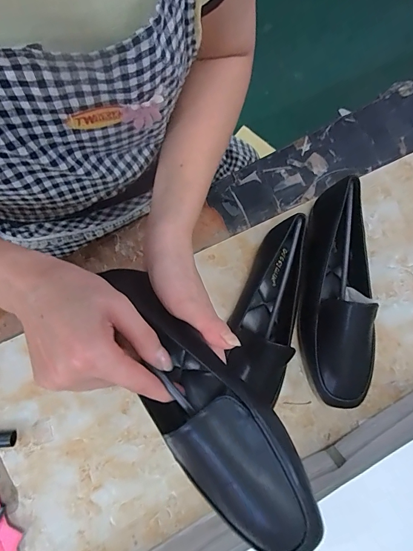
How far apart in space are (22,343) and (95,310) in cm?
22.4

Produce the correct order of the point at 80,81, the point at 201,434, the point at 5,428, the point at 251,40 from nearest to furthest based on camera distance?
1. the point at 80,81
2. the point at 201,434
3. the point at 251,40
4. the point at 5,428

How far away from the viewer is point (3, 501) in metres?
0.376

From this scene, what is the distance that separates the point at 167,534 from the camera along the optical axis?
383 mm

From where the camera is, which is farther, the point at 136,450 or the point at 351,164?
the point at 351,164

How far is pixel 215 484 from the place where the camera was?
255 mm

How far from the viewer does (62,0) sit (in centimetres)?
19.5

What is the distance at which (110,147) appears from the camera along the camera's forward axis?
0.976ft

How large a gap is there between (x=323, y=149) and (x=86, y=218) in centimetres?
32.2

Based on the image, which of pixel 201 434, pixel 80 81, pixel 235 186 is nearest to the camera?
pixel 80 81

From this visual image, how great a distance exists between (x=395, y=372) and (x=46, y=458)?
41.1 centimetres

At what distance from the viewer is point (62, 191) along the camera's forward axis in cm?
31.4

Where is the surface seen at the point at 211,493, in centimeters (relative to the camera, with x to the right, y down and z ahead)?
(0.4, 15.6, 25.7)

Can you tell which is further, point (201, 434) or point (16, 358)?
point (16, 358)

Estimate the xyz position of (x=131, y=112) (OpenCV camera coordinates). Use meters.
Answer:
(-0.054, -0.118, 0.260)

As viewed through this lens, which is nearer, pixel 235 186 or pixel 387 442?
pixel 387 442

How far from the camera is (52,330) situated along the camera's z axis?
0.235 meters

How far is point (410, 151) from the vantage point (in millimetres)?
496

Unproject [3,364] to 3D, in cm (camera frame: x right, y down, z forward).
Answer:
(-22.9, 10.0, 40.5)

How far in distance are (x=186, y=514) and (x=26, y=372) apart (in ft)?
0.775

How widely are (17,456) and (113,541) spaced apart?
136 mm

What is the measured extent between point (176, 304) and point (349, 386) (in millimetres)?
228

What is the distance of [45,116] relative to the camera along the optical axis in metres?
0.239
